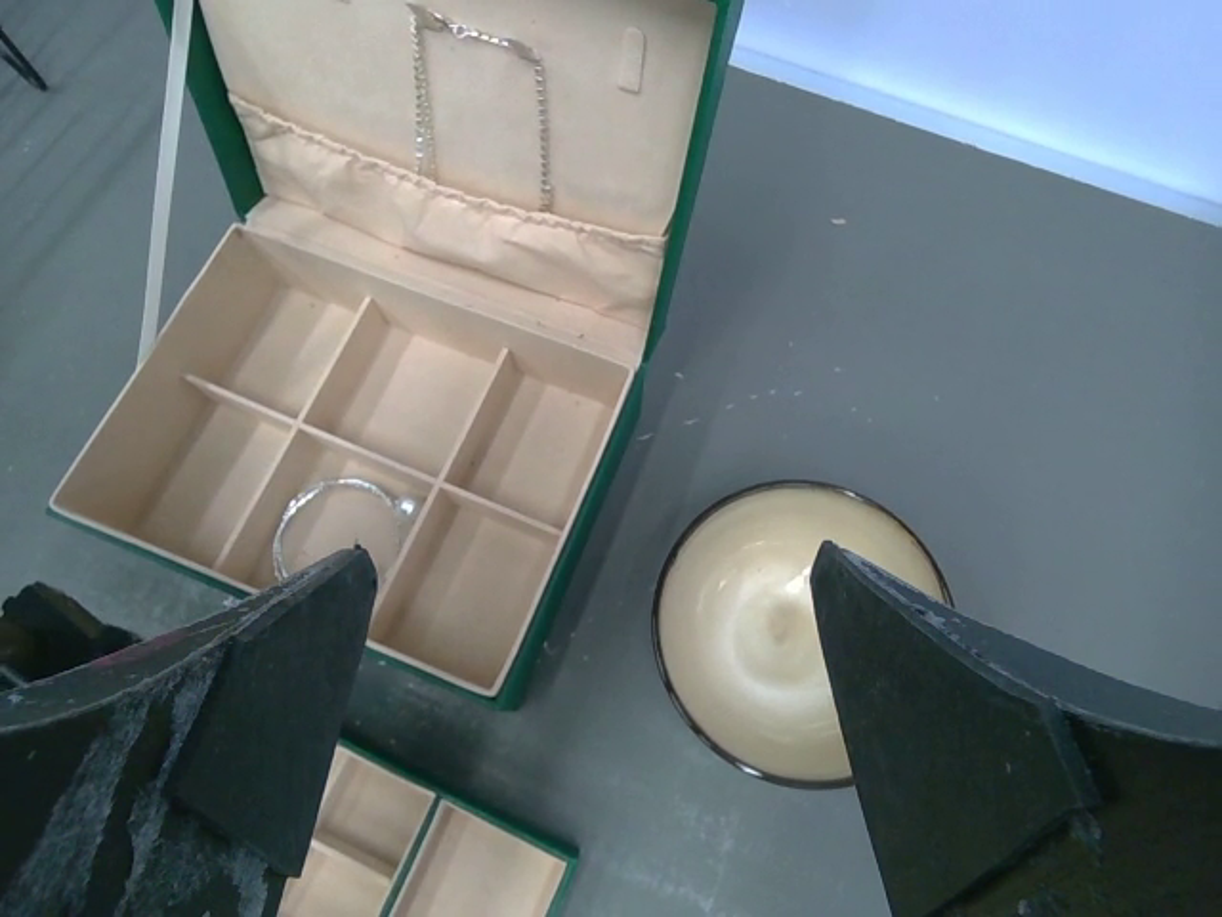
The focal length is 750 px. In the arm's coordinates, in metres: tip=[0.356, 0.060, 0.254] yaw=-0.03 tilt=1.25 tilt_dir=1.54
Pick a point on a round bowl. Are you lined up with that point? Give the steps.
Round bowl: pixel (736, 631)
Where the gripper would land if lowered vertically: (588, 680)
Offset right in the picture ≈ 0.071 m
Offset up in the picture ≈ 0.022 m
Picture right, in the arm's axes = (cos(yaw), sin(yaw)) = (cos(-0.03), sin(-0.03)) = (1.000, -0.030)
Picture up, in the arm's axes = (-sin(yaw), cos(yaw)) = (0.030, 1.000)
Move = offset right * picture right + offset up * picture up = 0.071 * (1.000, -0.030) + 0.022 * (0.030, 1.000) = (0.072, 0.020) m
Goal = tip + move = (0.356, 0.060) + (0.072, 0.020) = (0.428, 0.080) m
Distance to move = sqrt(0.072^2 + 0.020^2) = 0.075 m
Lined up (within 0.02 m)? 0.075 >= 0.02, so no
